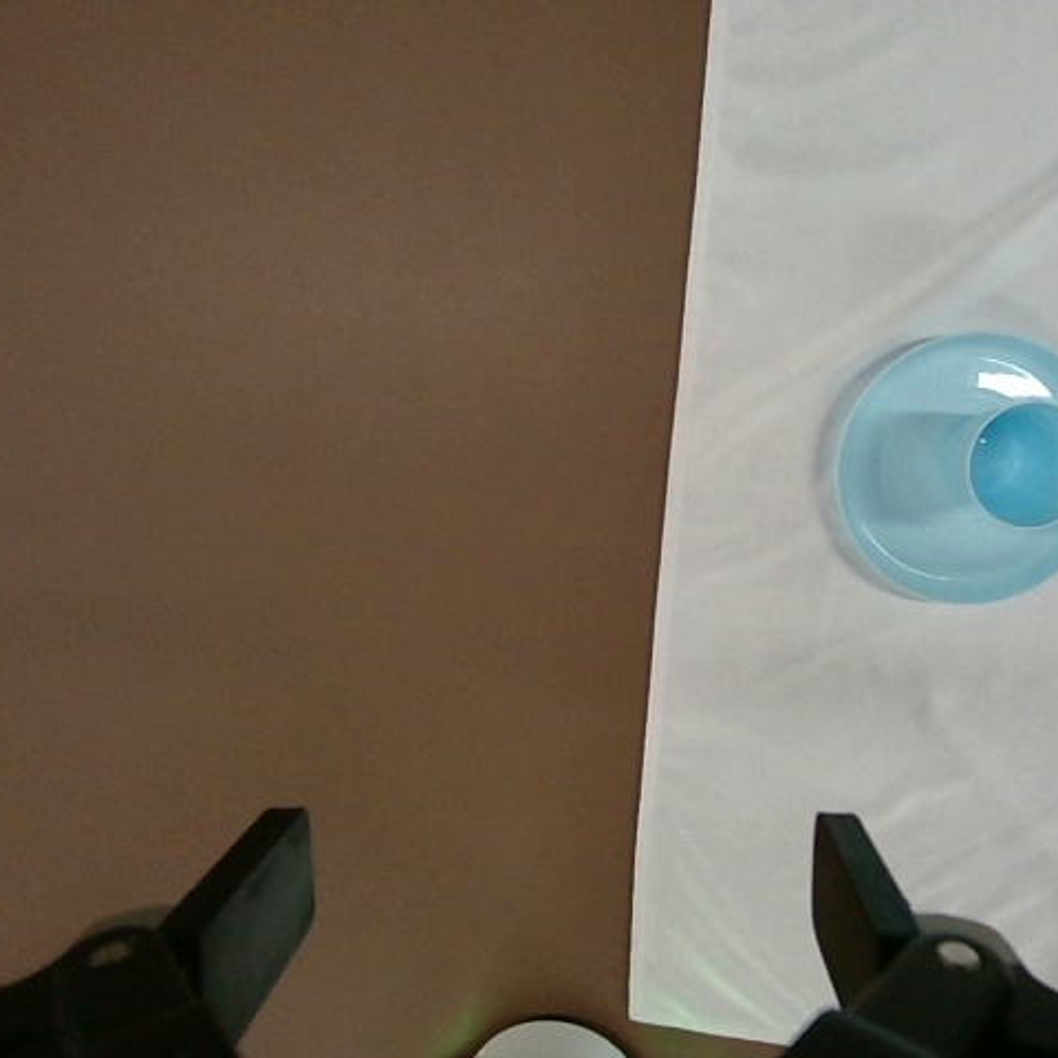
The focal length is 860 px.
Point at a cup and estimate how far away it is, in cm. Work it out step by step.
Location: (1032, 463)
Edge pixels: (986, 415), (986, 516)
Size in pixels = 516 − 415 = 101 px
Real size ≈ 6.7 cm
Distance = focal length × real size / size in pixels = 860 × 6.7 / 101 = 57.0 cm
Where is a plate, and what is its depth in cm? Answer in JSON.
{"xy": [895, 492], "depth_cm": 59.1}
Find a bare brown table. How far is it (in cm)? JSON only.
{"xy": [567, 884], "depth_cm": 66.0}
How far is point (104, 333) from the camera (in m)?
0.611
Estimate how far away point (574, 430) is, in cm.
60.2
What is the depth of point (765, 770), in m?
0.635
